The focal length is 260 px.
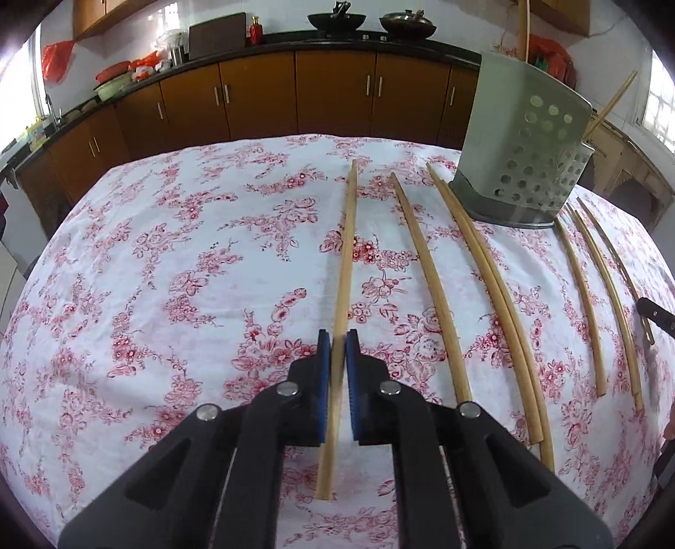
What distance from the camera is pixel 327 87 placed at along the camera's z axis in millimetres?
1011

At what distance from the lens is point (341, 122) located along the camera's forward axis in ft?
3.833

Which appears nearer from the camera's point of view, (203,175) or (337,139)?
(203,175)

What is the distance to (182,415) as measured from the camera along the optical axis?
0.324 ft

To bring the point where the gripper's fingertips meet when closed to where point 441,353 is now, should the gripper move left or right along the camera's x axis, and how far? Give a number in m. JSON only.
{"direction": "right", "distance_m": 0.057}

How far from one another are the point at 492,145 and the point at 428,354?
161mm

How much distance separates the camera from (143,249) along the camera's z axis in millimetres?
169

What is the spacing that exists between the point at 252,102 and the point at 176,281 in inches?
50.93

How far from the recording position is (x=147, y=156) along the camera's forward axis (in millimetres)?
1189

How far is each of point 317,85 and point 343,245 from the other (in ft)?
4.012

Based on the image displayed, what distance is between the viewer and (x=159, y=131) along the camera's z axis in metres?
1.077

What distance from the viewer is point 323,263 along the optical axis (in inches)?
6.43

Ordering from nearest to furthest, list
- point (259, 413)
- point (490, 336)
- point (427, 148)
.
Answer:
point (259, 413)
point (490, 336)
point (427, 148)

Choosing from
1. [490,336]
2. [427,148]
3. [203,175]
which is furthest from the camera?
[427,148]

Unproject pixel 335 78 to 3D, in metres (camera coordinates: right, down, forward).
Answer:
(-0.008, -0.936, 0.972)

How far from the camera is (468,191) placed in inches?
7.86

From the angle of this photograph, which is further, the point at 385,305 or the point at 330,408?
the point at 385,305

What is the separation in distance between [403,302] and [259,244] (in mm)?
102

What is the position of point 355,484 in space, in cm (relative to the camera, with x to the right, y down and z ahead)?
(0.8, 9.1, 8.6)

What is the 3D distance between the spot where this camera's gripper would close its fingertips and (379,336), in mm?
23

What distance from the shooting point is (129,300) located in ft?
0.453

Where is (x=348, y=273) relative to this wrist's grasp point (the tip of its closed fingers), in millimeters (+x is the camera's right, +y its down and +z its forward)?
(7, -36, 26)

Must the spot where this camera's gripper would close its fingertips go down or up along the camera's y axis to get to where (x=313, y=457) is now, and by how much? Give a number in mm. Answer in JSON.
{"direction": "down", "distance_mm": 45}

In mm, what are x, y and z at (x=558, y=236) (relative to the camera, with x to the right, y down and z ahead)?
(236, -41, 198)

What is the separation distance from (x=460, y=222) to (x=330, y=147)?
6.67 inches
